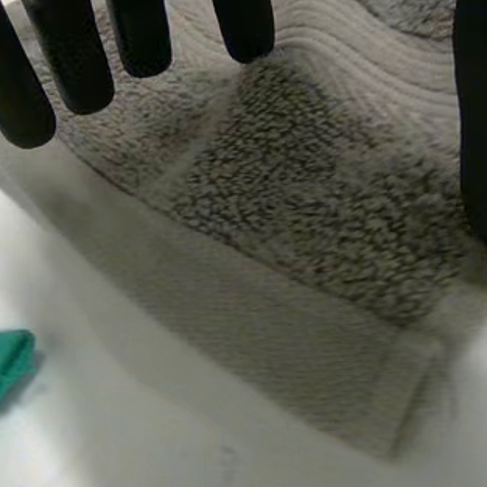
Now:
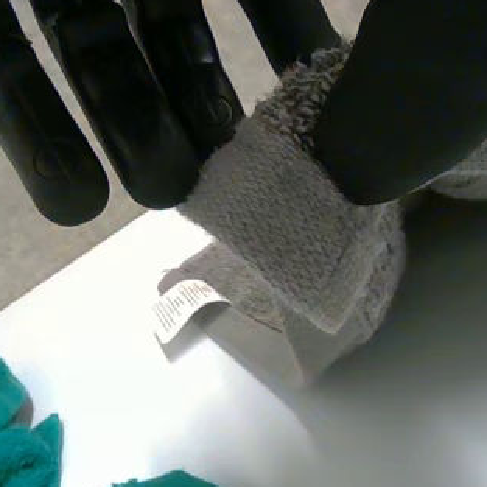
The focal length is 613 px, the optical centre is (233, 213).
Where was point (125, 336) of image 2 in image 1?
out of view
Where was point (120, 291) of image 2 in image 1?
out of view
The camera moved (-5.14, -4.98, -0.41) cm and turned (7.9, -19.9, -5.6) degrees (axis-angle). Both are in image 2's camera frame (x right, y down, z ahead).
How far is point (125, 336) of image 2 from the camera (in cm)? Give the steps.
In image 1: out of view, so can't triangulate
Depth ~ 39.4 cm
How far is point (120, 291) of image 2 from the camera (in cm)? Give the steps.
In image 1: out of view, so can't triangulate
Depth ~ 47.1 cm
